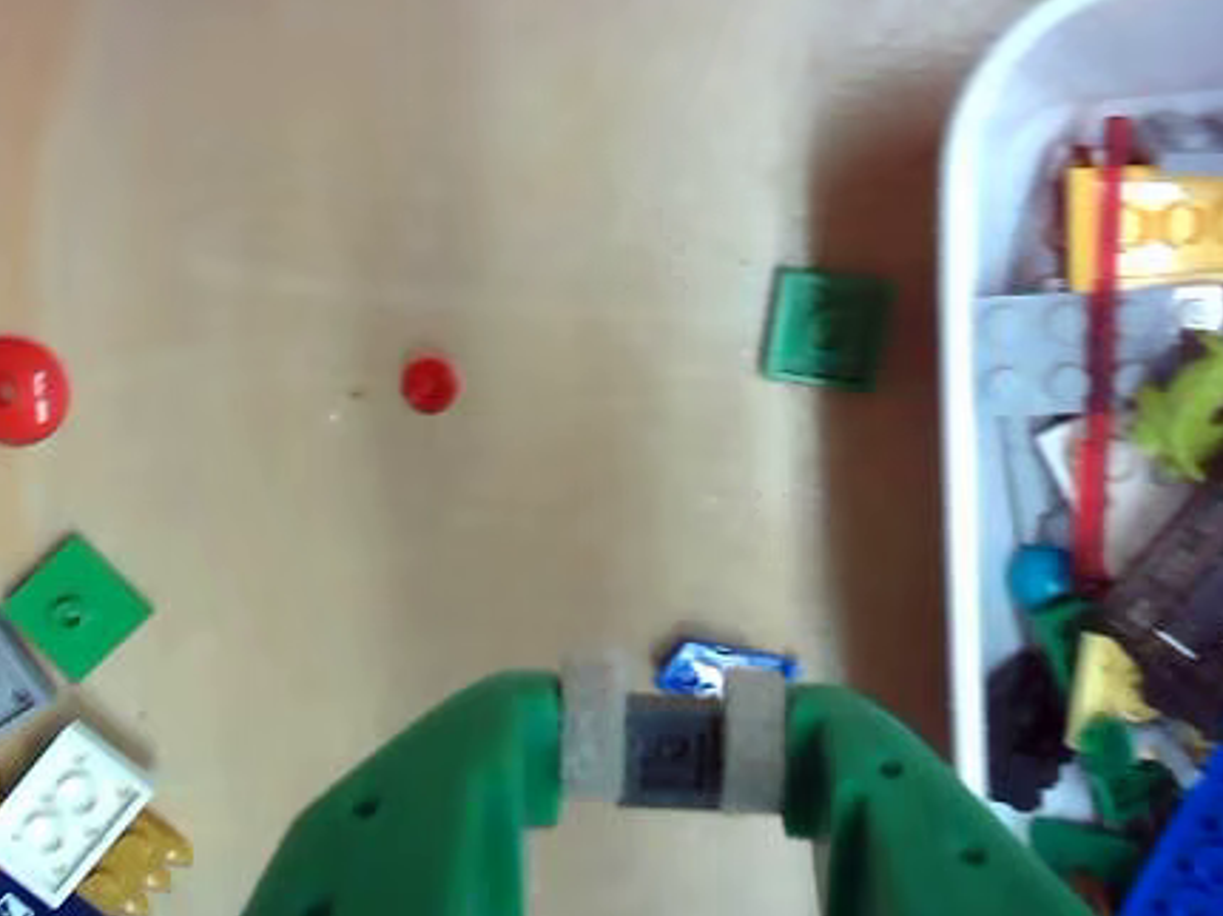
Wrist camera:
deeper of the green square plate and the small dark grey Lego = the green square plate
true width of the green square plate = 1.8 cm
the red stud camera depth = 16.0 cm
